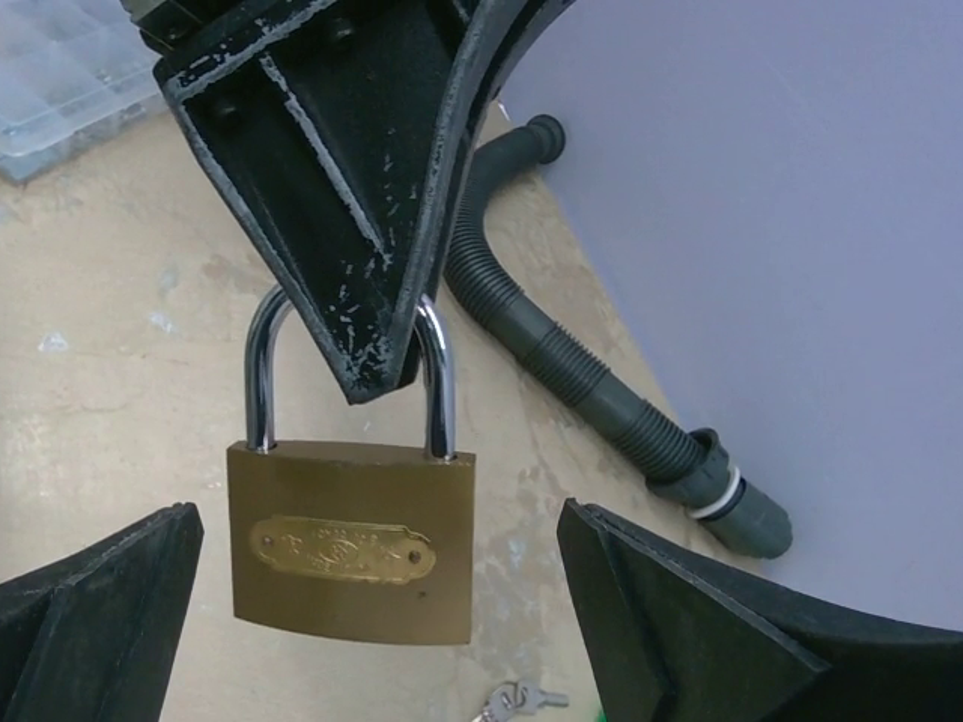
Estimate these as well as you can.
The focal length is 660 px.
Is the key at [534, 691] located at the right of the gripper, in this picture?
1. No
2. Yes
2

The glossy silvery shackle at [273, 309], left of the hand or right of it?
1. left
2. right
1

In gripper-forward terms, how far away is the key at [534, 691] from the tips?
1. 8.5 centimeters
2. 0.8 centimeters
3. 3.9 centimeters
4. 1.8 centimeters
1

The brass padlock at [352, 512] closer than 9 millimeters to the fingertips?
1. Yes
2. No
2

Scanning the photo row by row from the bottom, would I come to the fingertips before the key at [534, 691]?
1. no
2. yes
1

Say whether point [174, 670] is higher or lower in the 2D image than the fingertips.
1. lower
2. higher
1

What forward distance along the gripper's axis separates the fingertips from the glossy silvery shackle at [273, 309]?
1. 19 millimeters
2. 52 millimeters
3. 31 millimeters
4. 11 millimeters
2

